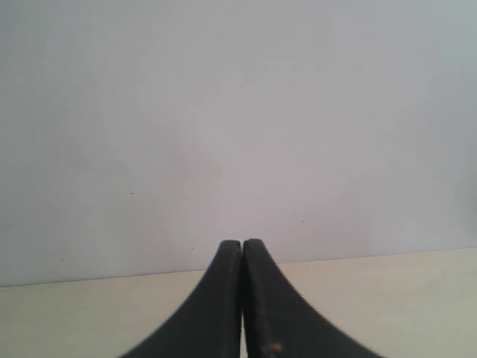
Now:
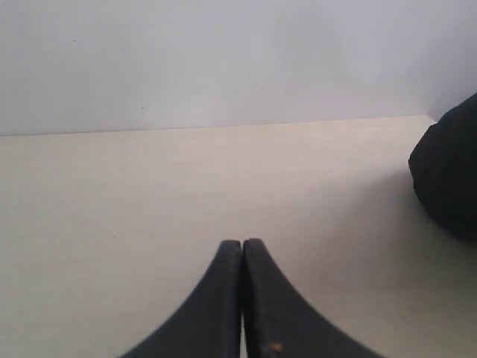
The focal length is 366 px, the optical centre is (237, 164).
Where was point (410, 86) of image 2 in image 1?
[471, 218]
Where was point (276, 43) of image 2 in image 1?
[324, 185]
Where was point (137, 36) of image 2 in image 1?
[193, 187]
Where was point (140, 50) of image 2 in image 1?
[195, 198]
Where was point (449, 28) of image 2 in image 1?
out of view
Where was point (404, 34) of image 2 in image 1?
[456, 171]
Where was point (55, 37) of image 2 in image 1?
[121, 192]
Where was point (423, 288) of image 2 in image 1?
out of view
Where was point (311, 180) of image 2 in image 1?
[377, 341]
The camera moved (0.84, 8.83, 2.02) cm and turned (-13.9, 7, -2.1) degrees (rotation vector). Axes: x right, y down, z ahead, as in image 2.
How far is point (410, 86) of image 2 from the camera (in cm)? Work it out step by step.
Same point in image 1: (471, 218)
Lens distortion: small
With the camera's turn undone = (471, 218) rotated by (13.9, -7, 2.1) degrees = (410, 135)
Parallax in y = 135 - 86 = 49 px
Pixels from centre = 135 - 164 = -29 px
Depth = (focal length * move down - pixels from centre * move ahead) / parallax = (366 * 8.83 - (-29) * 2.02) / 49 = (3231.78 - (-58.58)) / 49 = 3290.36 / 49 = 67.2 cm
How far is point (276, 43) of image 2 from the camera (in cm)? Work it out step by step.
Same point in image 1: (324, 185)
Lens distortion: small
With the camera's turn undone = (324, 185) rotated by (13.9, -7, 2.1) degrees = (279, 98)
Parallax in y = 98 - 43 = 55 px
Pixels from centre = 98 - 164 = -66 px
Depth = (focal length * move down - pixels from centre * move ahead) / parallax = (366 * 8.83 - (-66) * 2.02) / 55 = (3231.78 - (-133.32)) / 55 = 3365.1 / 55 = 61.2 cm
